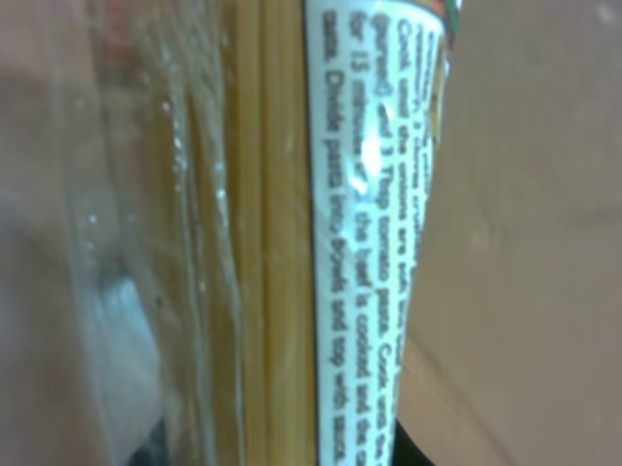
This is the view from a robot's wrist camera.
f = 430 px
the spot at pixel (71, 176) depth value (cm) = 23
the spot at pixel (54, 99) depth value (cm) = 23
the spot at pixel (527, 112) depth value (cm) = 22
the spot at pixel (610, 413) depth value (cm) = 33
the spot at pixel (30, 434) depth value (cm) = 21
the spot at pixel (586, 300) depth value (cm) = 27
